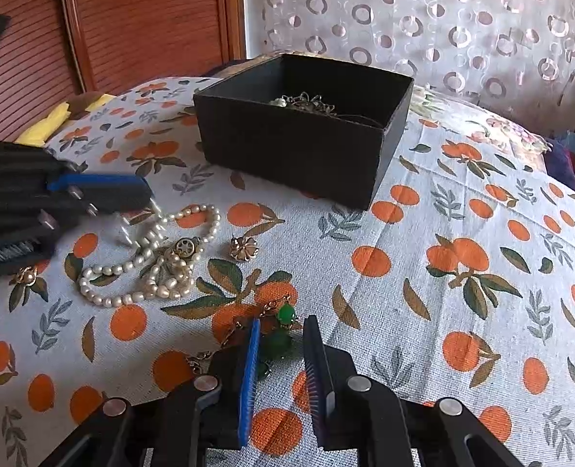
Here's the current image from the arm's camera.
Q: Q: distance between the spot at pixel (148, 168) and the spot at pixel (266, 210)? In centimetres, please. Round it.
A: 11 cm
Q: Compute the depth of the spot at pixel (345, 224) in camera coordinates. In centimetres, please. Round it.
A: 17 cm
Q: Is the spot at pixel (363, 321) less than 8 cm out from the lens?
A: no
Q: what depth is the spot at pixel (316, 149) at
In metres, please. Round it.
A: 0.16 m
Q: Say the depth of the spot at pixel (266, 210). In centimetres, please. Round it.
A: 18 cm
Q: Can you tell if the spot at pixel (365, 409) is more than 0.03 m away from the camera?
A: yes
